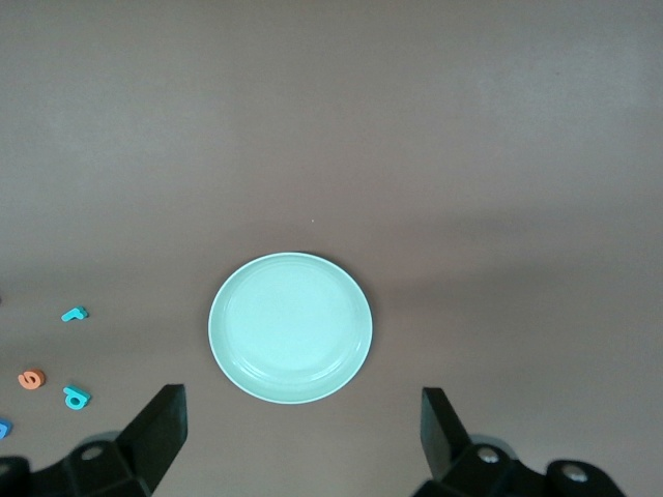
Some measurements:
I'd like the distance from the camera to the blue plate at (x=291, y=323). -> 50.5 cm.
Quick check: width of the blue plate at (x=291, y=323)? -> 19.8 cm.
